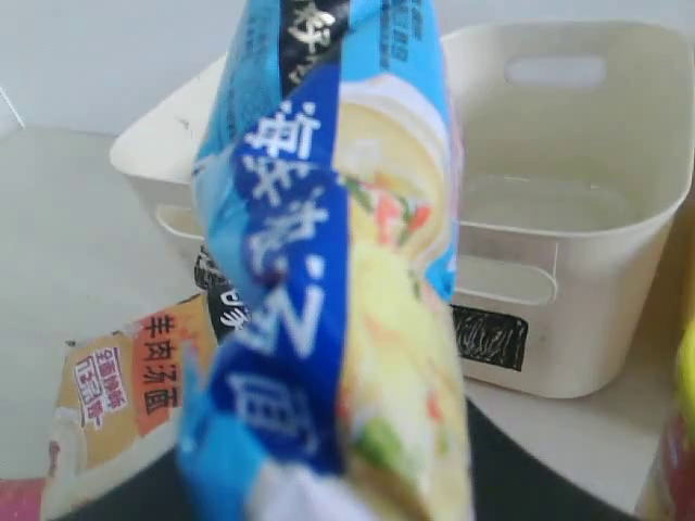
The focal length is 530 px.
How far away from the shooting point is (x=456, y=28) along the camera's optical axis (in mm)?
455

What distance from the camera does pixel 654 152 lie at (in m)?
0.399

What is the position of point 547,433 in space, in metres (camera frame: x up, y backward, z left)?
(-0.116, -0.320, -0.120)

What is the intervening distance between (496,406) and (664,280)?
0.533 feet

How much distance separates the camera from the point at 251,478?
0.060m

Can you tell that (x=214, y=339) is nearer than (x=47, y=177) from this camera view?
Yes

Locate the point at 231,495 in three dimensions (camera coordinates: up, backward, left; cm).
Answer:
(-2.9, -6.2, 1.3)

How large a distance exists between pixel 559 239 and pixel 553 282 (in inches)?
1.12

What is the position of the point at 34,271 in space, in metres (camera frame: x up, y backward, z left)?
(-0.034, -0.529, 0.305)

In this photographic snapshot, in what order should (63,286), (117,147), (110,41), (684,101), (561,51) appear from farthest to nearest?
(110,41) → (63,286) → (561,51) → (117,147) → (684,101)

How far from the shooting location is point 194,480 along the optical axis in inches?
2.49

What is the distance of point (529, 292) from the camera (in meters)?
0.272

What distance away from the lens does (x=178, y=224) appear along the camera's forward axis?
374 mm

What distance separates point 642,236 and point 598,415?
0.138 meters

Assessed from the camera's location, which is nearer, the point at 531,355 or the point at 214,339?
the point at 214,339

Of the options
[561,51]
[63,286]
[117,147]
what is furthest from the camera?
[63,286]

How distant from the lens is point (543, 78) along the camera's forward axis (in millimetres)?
447

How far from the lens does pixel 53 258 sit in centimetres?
53.9

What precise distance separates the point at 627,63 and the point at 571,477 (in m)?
0.293

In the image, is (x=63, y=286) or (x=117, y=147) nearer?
(x=117, y=147)

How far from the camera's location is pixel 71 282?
50.5 centimetres

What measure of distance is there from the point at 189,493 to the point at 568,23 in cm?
44.5

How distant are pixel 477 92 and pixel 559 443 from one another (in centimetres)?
28.3
